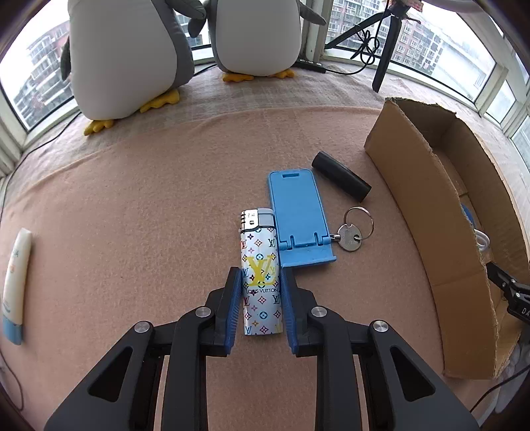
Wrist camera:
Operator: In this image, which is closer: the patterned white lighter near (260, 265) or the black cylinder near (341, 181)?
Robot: the patterned white lighter
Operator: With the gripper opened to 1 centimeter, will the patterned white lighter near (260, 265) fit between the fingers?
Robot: no
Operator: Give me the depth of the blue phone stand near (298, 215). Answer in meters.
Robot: 0.136 meters
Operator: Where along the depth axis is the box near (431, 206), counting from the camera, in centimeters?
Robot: 11.0 centimeters
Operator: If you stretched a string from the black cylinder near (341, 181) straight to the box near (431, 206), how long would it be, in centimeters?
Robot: 7.5 centimeters
